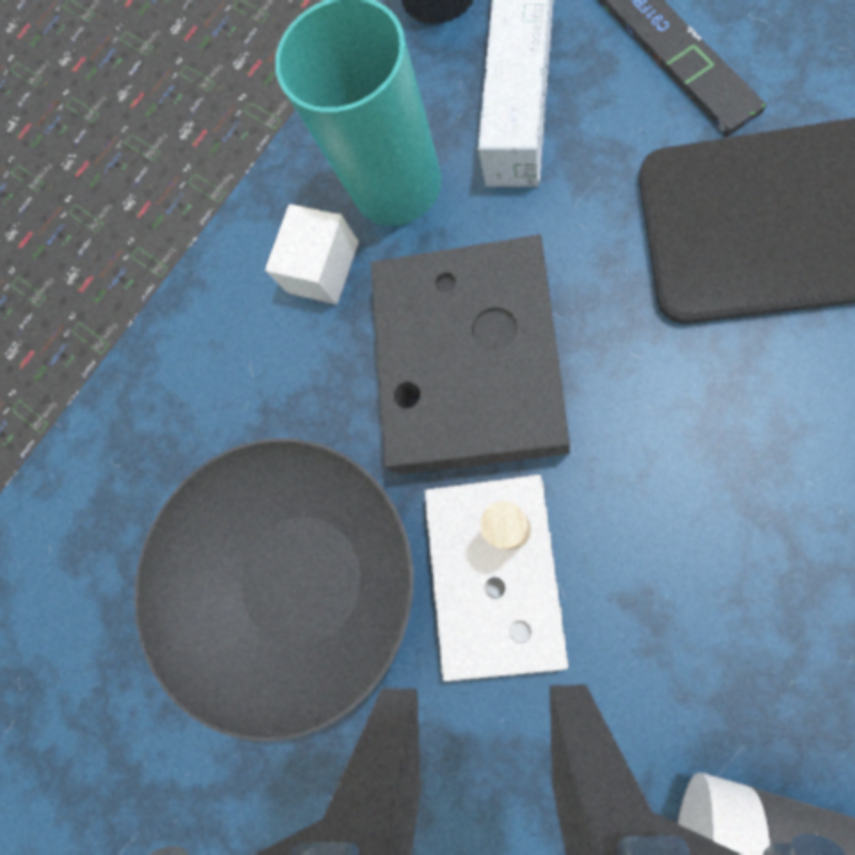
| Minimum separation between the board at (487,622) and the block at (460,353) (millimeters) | 9 millimeters |
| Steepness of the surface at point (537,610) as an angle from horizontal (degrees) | 0 deg |
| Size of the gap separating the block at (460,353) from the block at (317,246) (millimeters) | 19 millimeters |
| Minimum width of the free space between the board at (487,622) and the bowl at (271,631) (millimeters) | 9 millimeters |
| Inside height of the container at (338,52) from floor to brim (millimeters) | 72 millimeters |
